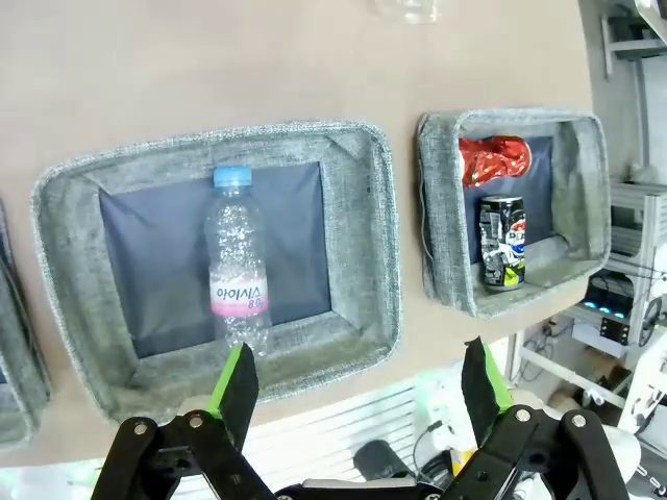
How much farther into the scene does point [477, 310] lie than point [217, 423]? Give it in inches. 10.8
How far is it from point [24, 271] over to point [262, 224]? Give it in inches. 9.4
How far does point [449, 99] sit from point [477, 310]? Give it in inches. 9.0
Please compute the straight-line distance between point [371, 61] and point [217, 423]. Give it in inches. 13.6
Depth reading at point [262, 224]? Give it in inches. 12.8
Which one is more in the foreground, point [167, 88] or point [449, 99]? point [167, 88]
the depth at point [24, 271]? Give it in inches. 10.5
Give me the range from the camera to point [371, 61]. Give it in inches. 13.3
